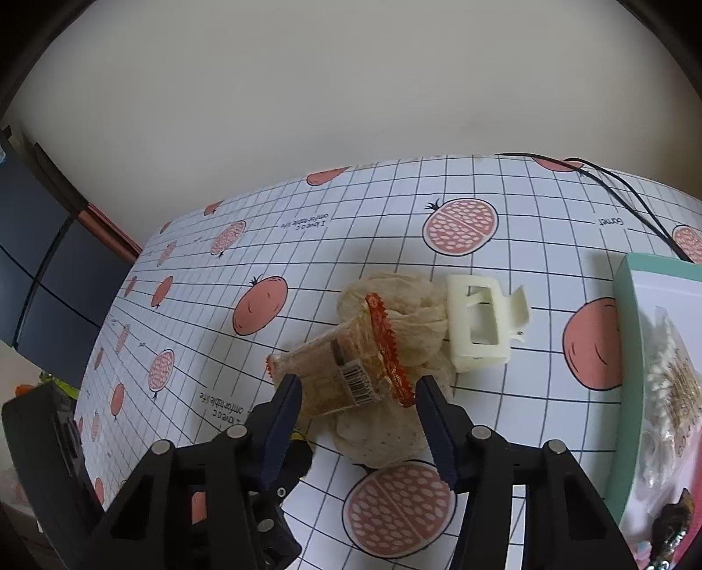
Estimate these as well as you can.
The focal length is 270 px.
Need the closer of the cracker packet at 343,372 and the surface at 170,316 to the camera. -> cracker packet at 343,372
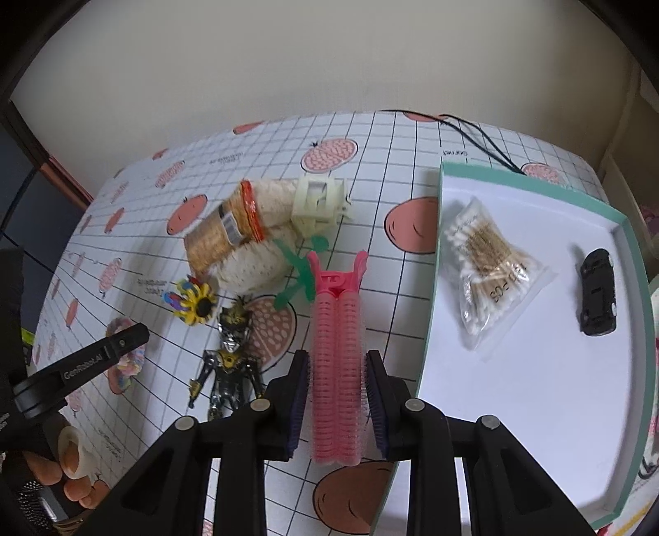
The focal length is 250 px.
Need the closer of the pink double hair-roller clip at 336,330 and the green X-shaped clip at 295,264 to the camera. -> pink double hair-roller clip
